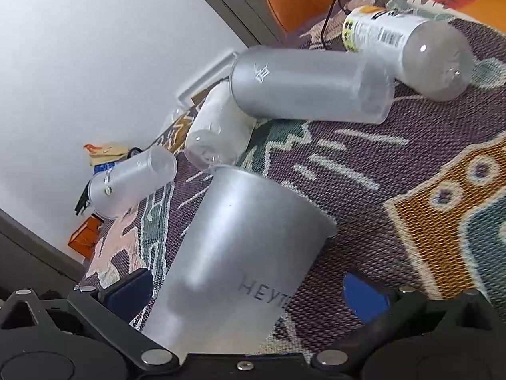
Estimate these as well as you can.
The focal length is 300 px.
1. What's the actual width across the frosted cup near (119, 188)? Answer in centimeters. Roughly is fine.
It measures about 7 centimetres.
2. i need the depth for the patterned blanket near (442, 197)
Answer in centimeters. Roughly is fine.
Around 15 centimetres.
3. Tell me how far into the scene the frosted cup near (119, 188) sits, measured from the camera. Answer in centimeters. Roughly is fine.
Approximately 43 centimetres.
